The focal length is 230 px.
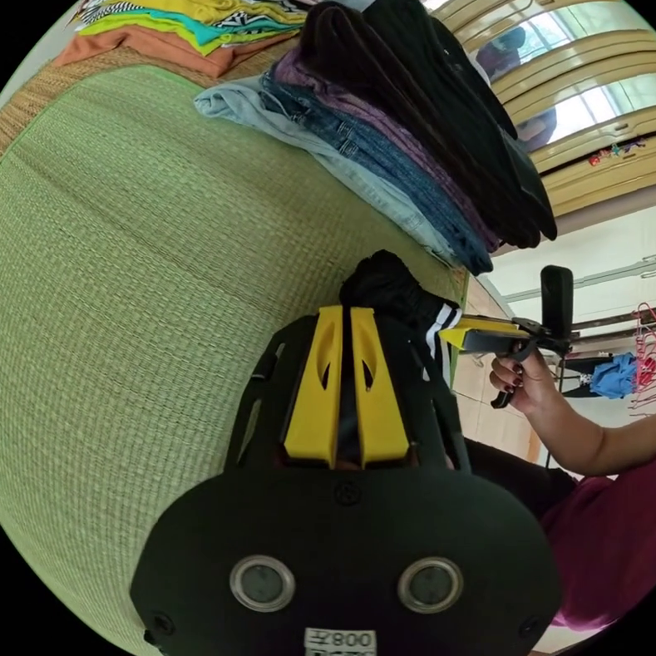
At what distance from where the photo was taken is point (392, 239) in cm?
48.7

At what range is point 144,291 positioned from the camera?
0.254m

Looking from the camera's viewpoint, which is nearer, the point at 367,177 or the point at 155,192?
the point at 155,192

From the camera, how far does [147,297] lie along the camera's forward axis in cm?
25.6

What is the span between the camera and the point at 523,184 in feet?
1.007

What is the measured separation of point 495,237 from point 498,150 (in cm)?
24.1

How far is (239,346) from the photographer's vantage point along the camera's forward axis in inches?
12.37

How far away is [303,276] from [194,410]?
25.7 centimetres

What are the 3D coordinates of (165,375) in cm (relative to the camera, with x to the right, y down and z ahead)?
(-21.1, 6.2, 26.1)

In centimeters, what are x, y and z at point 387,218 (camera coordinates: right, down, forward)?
(13.1, -24.8, 48.4)

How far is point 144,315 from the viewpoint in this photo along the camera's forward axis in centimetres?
25.3

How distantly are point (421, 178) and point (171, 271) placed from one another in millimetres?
436

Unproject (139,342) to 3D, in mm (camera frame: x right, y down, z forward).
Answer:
(-245, 21, 247)

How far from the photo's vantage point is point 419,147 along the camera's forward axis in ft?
1.044

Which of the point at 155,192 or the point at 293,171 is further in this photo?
the point at 293,171

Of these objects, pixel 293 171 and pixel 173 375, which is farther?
pixel 293 171

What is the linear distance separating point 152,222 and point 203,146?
16.4 cm

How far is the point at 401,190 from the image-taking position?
0.396 meters

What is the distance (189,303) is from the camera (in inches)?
11.22

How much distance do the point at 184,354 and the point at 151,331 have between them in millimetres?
55

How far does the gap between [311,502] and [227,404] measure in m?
0.289
